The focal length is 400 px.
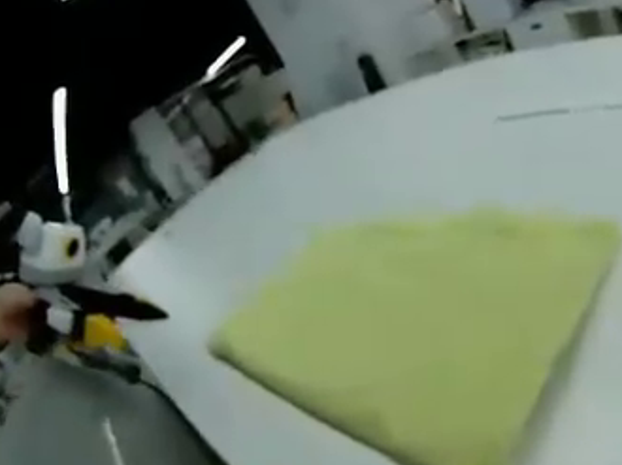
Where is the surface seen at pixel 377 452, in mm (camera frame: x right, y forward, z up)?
(34, 201, -125)

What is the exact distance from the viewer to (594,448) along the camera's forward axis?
4.91 inches

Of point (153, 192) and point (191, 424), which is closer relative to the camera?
point (191, 424)

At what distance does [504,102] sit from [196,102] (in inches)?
217.65

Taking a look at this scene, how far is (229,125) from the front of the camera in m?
5.591

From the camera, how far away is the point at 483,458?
0.146m

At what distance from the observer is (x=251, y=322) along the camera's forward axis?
40.6 cm

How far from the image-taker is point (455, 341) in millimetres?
224

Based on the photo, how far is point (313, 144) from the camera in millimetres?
1181

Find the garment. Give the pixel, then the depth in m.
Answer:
[423, 328], 0.253 m

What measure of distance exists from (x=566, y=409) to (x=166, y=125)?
235.51 inches

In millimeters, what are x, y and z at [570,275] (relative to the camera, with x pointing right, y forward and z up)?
(161, 212, -22)

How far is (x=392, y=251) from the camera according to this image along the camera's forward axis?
14.54 inches

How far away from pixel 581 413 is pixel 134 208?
230.56 inches

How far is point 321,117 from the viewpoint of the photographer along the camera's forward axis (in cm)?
170.4

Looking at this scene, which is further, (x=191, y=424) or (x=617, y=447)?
(x=191, y=424)

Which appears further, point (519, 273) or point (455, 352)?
point (519, 273)

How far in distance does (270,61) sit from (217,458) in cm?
394.1
